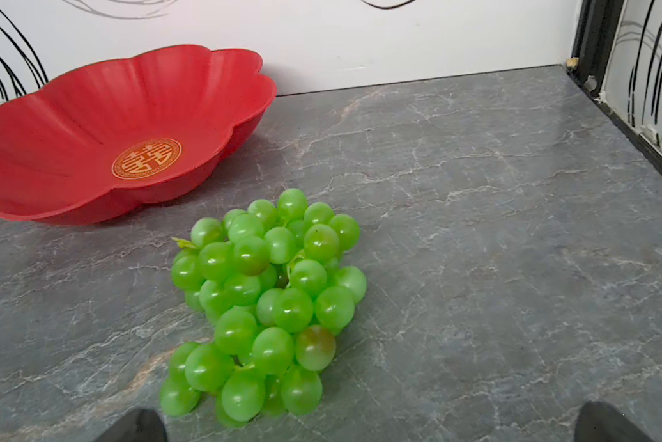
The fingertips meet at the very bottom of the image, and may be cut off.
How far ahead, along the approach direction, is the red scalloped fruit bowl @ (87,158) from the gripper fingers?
about 0.303 m
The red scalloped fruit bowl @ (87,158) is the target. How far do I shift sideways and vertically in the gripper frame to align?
0.254 m to the left / 0.073 m down
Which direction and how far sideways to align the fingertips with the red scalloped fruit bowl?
0.254 m to the left
